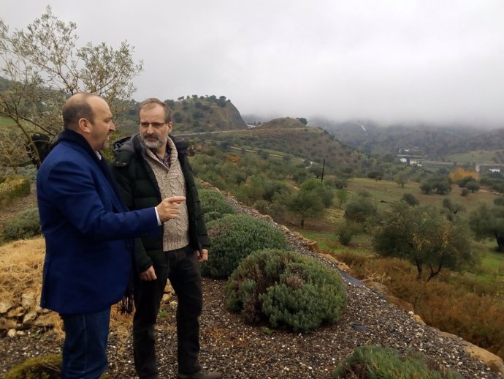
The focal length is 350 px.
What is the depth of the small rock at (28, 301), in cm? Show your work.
Opposite edges: (28, 292), (28, 308)
Real size ≈ 19.6 cm
Size in pixels = 308 - 292 = 16 px
Distance = focal length * real size / size in pixels = 350 * 19.6 / 16 = 428.8 cm
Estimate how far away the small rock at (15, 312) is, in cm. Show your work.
Opposite edges: (7, 316), (24, 310)
Real size ≈ 22.1 cm
Size in pixels = sqrt((24 - 7)^2 + (316 - 310)^2) = 18 px
Distance = focal length * real size / size in pixels = 350 * 22.1 / 18 = 429.7 cm
